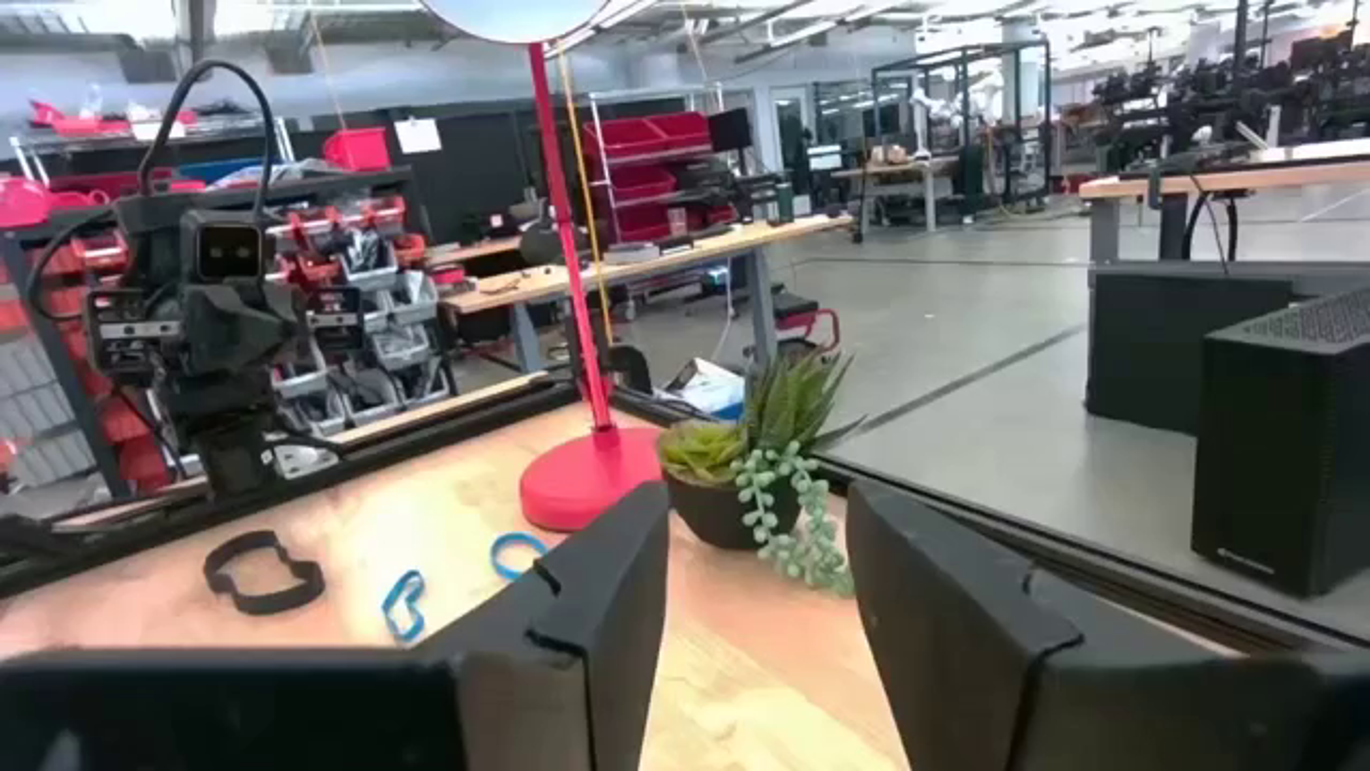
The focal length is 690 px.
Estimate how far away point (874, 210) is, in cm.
551.7
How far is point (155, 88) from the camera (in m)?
4.079
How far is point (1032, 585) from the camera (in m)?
0.070
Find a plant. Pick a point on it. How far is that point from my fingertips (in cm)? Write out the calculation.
Where the fingertips would meet: at (755, 506), depth ≈ 10.9 cm
Plant: at (793, 388), depth ≈ 43.9 cm
Forward = object depth - fingertip depth = 43.9 - 10.9 = 33.0 cm
Right of the fingertips ≈ 5.6 cm
Down from the fingertips ≈ -1.8 cm
Straight-line distance = √(forward² + right² + down²) = √(33.0² + 5.6² + (-1.8)²) = 33.5 cm
